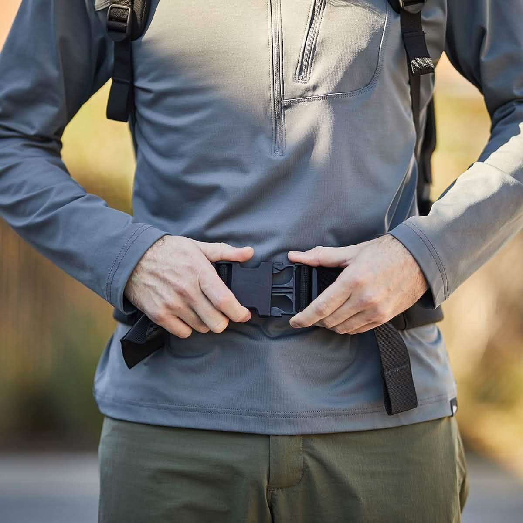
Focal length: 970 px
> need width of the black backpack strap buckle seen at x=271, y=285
6.0cm
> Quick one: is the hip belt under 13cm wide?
yes
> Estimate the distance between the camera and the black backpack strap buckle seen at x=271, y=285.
103.0cm
